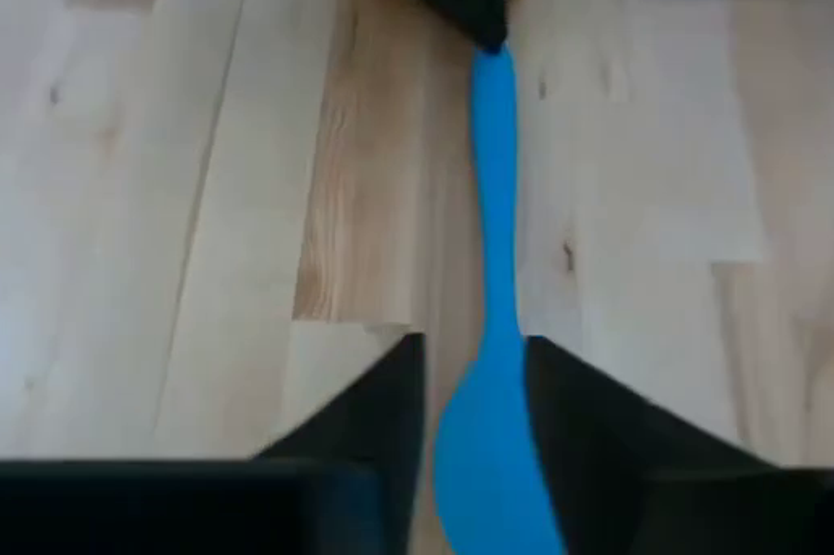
Operator: Distance between end-effector fingertips and the blue spoon @ <475, 458>? (in millimeters) Just the number.
Robot: 81
